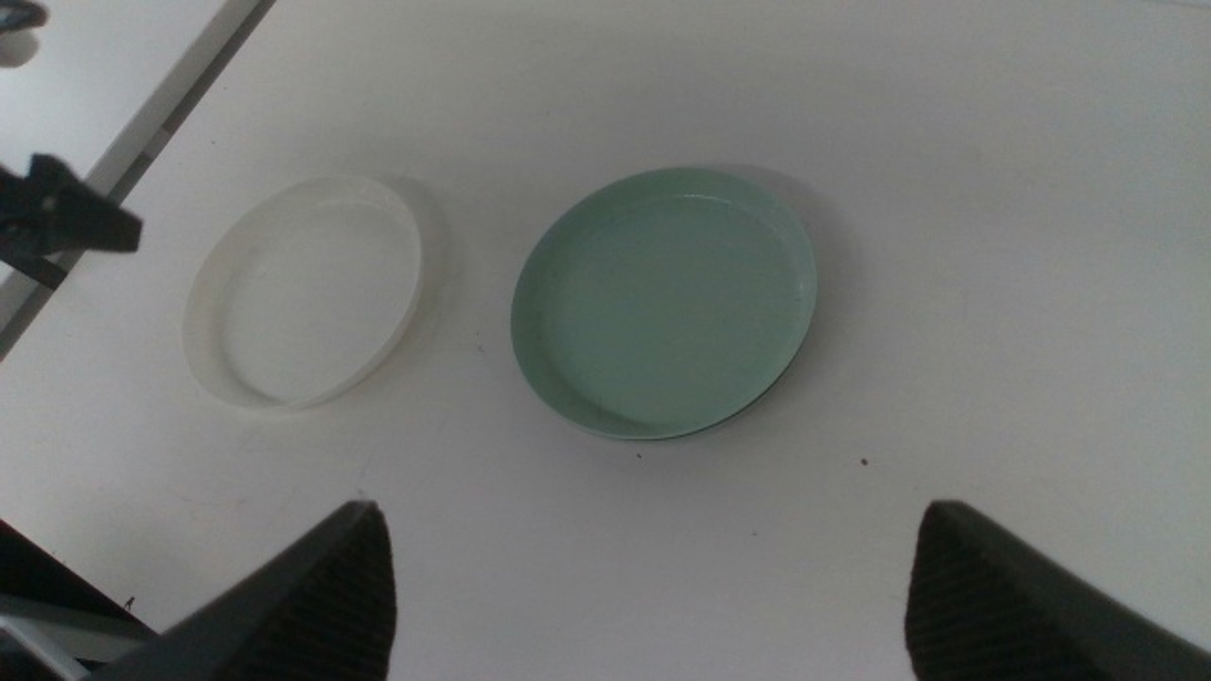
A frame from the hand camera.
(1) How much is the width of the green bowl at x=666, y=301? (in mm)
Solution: 187 mm
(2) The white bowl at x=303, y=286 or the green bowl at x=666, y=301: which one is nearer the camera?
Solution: the green bowl
